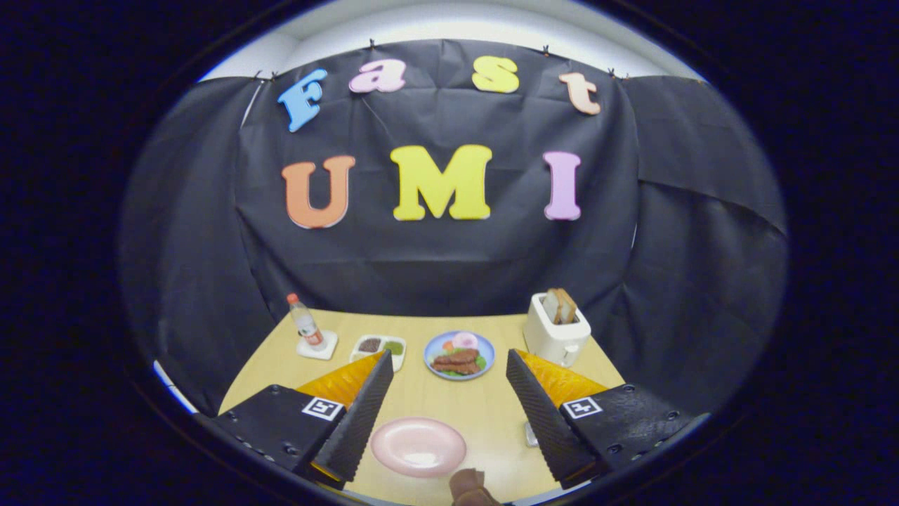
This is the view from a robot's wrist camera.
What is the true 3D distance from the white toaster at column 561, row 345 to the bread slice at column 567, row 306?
The direct distance between the white toaster at column 561, row 345 and the bread slice at column 567, row 306 works out to 13.1 centimetres.
